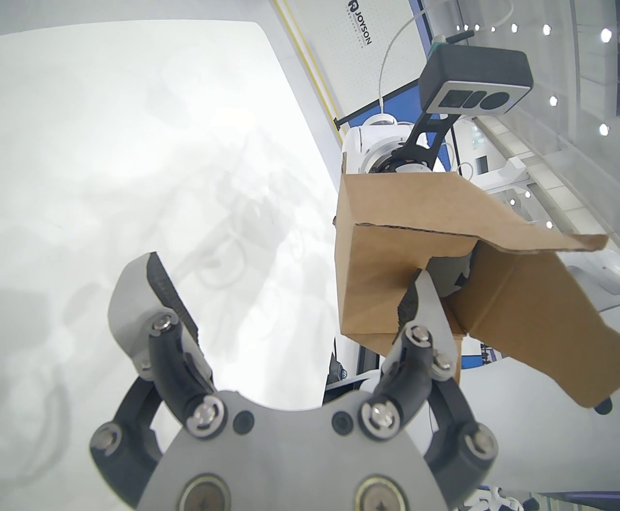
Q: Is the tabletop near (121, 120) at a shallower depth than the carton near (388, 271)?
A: No
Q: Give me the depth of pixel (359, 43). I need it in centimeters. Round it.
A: Approximately 218 centimeters
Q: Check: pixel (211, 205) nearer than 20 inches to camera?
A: Yes
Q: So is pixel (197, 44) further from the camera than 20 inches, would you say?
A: No
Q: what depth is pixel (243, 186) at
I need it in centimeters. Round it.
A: Approximately 35 centimeters
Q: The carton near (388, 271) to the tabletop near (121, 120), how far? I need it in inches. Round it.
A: Approximately 11 inches
